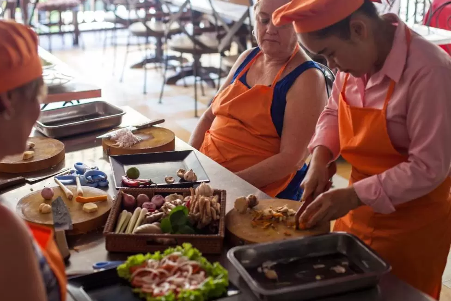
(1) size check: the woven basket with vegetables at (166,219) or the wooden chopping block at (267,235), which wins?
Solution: the woven basket with vegetables
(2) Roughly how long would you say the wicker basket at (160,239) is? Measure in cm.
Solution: 32 centimetres
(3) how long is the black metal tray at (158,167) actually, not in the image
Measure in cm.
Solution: 31 centimetres
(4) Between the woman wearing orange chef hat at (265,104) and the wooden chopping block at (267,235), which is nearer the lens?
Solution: the wooden chopping block
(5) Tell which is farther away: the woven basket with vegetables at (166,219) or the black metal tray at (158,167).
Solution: the black metal tray
